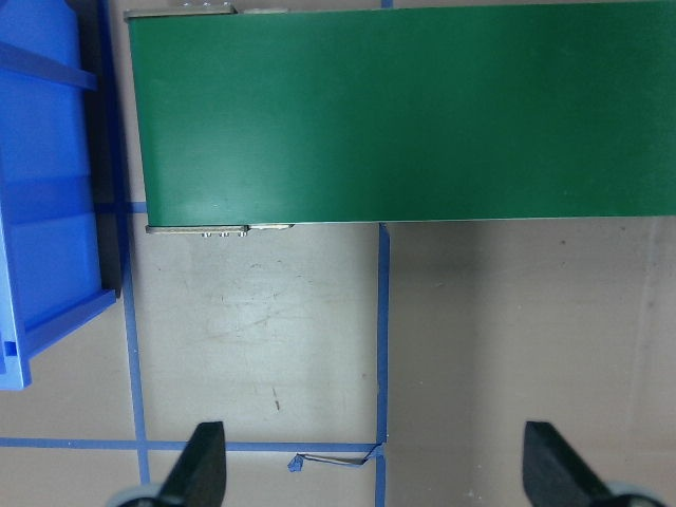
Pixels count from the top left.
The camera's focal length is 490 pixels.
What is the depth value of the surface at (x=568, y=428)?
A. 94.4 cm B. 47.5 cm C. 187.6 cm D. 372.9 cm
B. 47.5 cm
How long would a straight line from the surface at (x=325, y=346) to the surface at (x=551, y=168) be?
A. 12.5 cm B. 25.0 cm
B. 25.0 cm
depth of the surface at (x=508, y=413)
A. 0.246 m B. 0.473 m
B. 0.473 m
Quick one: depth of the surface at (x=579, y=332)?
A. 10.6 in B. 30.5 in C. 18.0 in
C. 18.0 in
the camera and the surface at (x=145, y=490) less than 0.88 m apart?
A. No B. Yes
B. Yes
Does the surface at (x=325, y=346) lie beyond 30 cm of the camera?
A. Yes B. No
A. Yes
